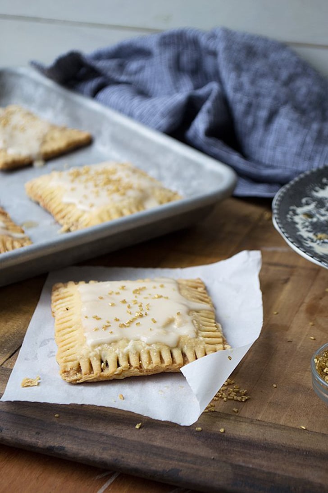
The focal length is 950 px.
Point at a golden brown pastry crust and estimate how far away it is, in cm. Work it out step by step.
Position in the image: (121, 351)
Endpoints: (57, 344), (222, 337)
Size in the image = √((222 − 57)² + (344 − 337)²) = 165 px
Physical size ≈ 11.2 cm
Distance from the camera = focal length × physical size ÷ size in the image = 950 × 11.2 ÷ 165 = 64.5 cm
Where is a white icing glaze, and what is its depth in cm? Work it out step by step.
Position in the image: (136, 311)
Endpoints: (81, 309), (212, 310)
Size in the image = √((212 − 81)² + (310 − 309)²) = 131 px
Physical size ≈ 9.2 cm
Distance from the camera = focal length × physical size ÷ size in the image = 950 × 9.2 ÷ 131 = 66.7 cm
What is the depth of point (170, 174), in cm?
89.0
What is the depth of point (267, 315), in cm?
71.2
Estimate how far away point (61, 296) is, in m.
0.706
